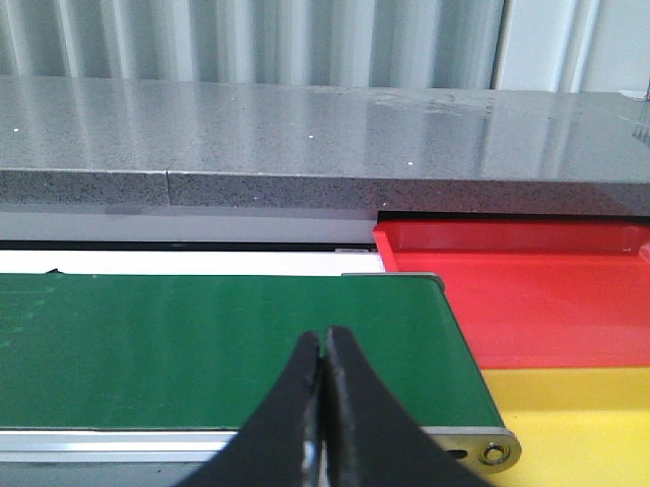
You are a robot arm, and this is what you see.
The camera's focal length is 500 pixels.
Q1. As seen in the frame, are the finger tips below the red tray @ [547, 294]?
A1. Yes.

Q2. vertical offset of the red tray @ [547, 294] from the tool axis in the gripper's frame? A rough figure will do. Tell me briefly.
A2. You'd move 0.16 meters down.

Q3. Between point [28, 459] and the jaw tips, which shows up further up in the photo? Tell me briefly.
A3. The jaw tips are further up in the photo.

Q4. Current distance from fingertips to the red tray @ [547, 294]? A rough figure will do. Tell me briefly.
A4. Around 0.43 meters, I'd say.

